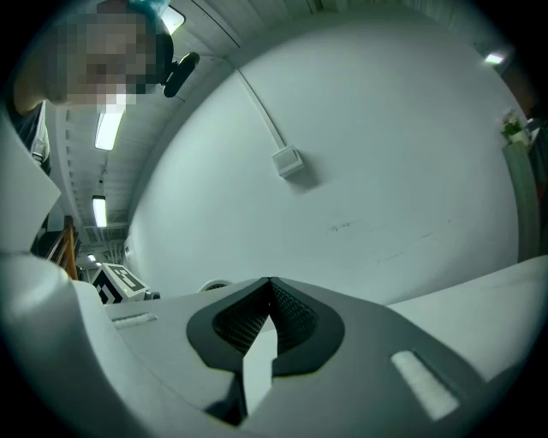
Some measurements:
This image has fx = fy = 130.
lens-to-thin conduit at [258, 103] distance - 47.0 centimeters.
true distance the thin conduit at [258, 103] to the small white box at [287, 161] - 36.8 centimeters.
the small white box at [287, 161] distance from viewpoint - 38.3 centimeters.
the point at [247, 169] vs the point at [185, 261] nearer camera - The point at [247, 169].
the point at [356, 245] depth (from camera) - 34.5 centimeters.
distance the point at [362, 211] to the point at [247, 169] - 43.6 centimeters.
